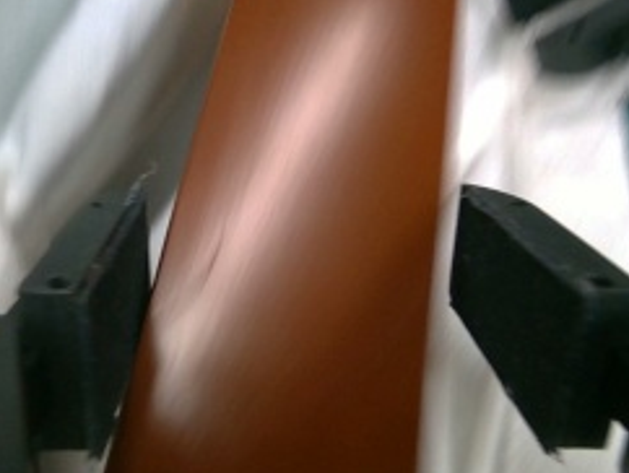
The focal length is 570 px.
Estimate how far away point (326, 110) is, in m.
0.088
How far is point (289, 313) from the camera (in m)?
0.078
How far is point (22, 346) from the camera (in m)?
0.067
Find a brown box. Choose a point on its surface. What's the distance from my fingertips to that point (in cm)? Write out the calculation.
Where the fingertips would meet: pixel (292, 232), depth ~ 11.4 cm
Brown box: pixel (318, 206), depth ~ 8.3 cm
Forward = object depth - fingertip depth = 8.3 - 11.4 = -3.1 cm
Right of the fingertips ~ 0.1 cm
Down from the fingertips ~ -0.6 cm
Straight-line distance = sqrt(forward**2 + right**2 + down**2) = sqrt((-3.1)**2 + 0.1**2 + (-0.6)**2) = 3.2 cm
